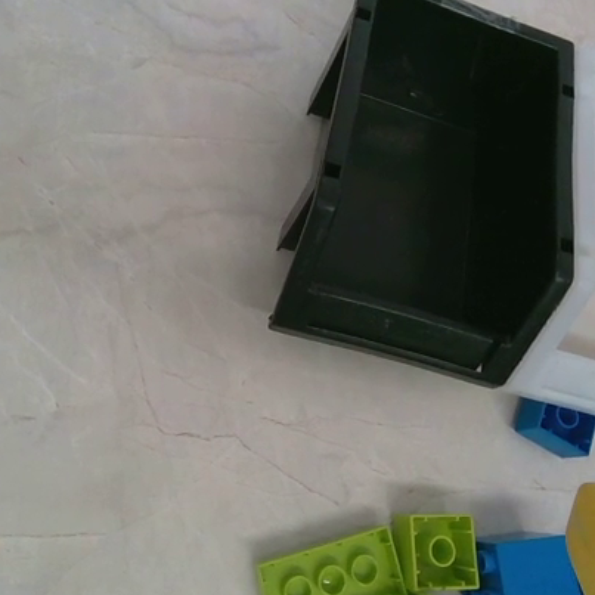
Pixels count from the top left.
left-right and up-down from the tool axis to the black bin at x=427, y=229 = Right: 8.9 cm; down: 4.0 cm
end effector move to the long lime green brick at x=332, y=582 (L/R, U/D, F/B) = Right: 2.6 cm; down: 15.5 cm; forward: 10.7 cm
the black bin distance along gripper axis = 25.0 cm
